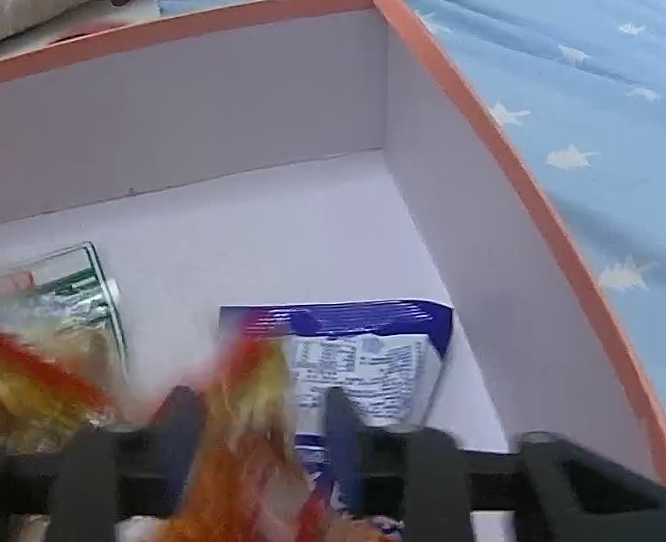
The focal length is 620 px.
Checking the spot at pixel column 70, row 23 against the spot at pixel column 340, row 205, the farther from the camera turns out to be the spot at pixel column 70, row 23.
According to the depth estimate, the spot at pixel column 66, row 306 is 313 millimetres from the camera.
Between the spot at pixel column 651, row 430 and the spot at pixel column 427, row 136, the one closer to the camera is the spot at pixel column 651, row 430.
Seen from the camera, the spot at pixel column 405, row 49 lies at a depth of 290 millimetres.
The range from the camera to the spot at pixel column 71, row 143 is 330 millimetres.
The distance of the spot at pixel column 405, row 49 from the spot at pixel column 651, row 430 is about 209 millimetres.
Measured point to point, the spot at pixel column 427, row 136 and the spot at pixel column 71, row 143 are 199 millimetres apart.
